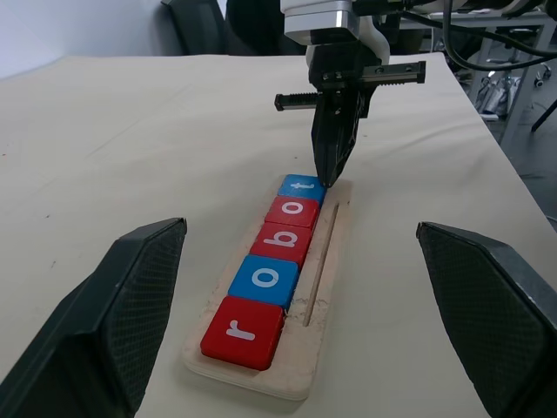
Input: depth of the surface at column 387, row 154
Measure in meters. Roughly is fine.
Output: about 0.31 m
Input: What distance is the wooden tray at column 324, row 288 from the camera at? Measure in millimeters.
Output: about 175 mm
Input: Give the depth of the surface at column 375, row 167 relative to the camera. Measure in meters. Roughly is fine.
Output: about 0.29 m
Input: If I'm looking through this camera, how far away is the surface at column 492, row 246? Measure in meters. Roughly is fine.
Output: about 0.07 m
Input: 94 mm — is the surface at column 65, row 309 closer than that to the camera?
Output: yes
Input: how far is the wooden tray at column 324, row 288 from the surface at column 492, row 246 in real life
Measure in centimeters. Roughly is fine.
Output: about 11 cm
